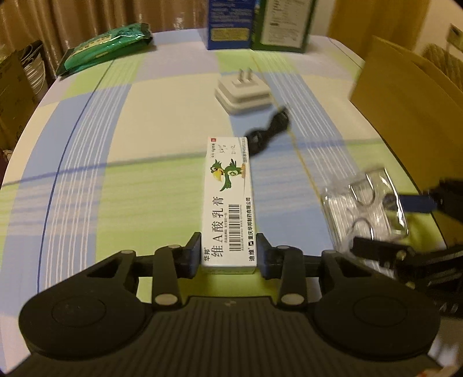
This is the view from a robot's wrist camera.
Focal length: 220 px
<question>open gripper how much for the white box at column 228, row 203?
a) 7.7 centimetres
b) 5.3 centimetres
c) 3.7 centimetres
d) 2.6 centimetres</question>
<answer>c</answer>
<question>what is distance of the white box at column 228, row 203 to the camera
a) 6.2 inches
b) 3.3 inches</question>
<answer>a</answer>
